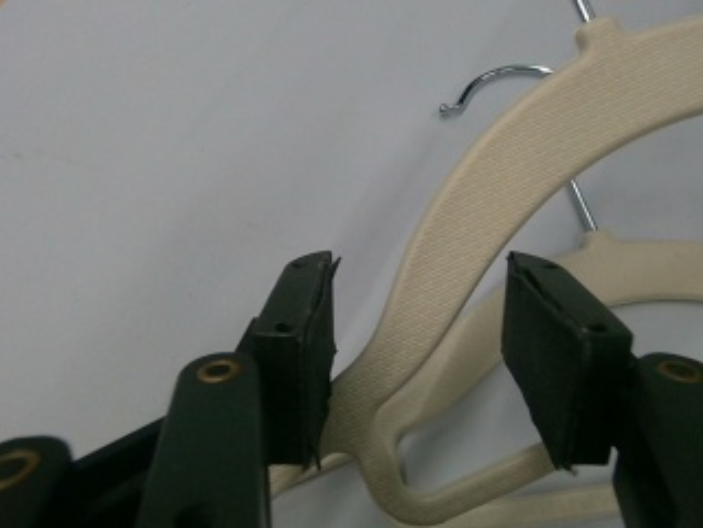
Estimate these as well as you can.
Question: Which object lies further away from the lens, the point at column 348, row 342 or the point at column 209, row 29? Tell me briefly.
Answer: Looks like the point at column 209, row 29.

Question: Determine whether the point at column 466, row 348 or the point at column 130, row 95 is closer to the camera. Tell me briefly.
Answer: It looks like the point at column 466, row 348 is nearer.

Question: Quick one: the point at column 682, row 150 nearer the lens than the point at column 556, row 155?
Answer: no

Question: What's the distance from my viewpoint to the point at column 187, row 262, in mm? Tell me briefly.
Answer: Roughly 172 millimeters.

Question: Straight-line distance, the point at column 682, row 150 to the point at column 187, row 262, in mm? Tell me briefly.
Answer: Roughly 173 millimeters.

